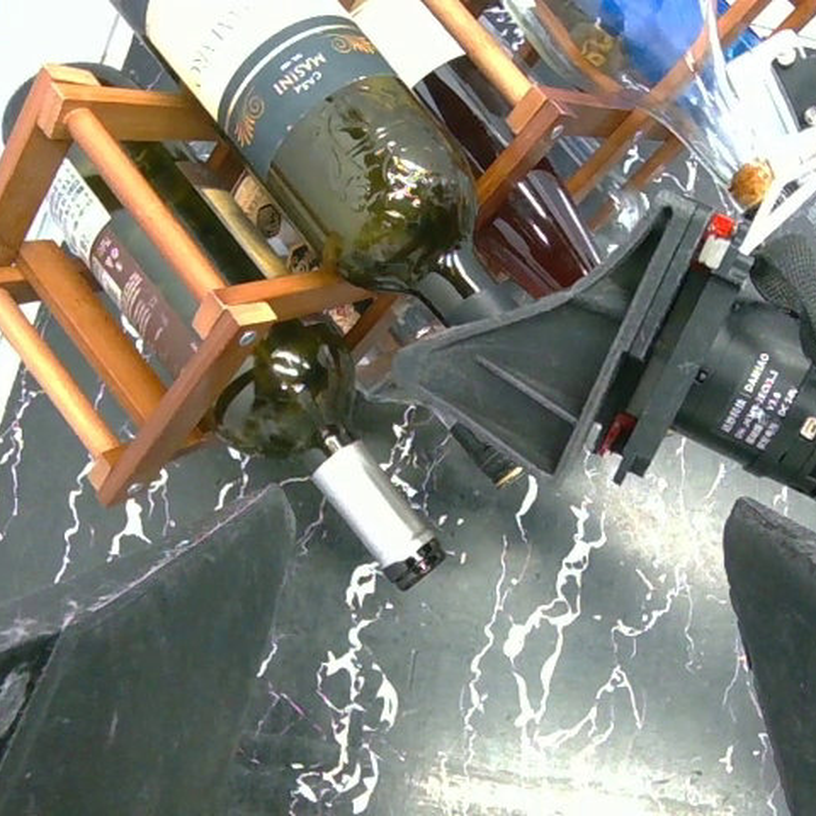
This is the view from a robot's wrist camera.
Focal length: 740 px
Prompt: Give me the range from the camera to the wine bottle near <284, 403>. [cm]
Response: Close to 32.9 cm.

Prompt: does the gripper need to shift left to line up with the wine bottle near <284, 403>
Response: Yes.

